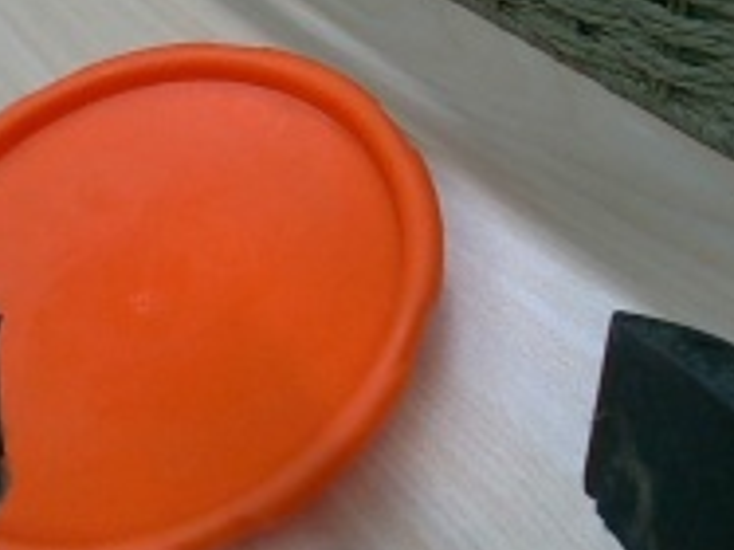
State how much farther from the camera point 535,249 is than point 115,496. I need it in centimetres. Answer: approximately 2.9 centimeters
Camera distance of point 213,426 in centimetres? Answer: approximately 18.6 centimeters
Between point 684,288 and point 535,249, what's the distance in centimetres? Answer: approximately 3.2 centimeters
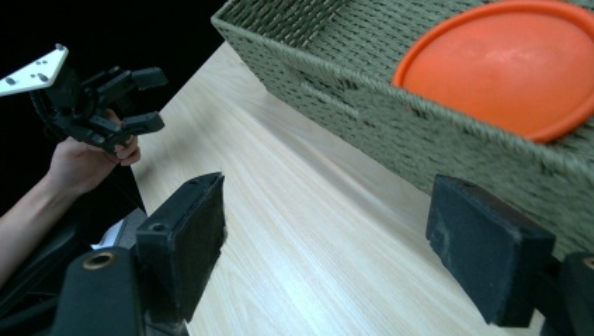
State how much farther from the camera point 250,291 is than point 482,294. I need it in centimetres. Answer: approximately 21.2 centimeters
Camera distance of point 131,162 in centimetres? Answer: approximately 46.2 centimeters
Between point 482,294 and point 353,94, what's the distance in centimetres? Answer: approximately 14.5 centimeters
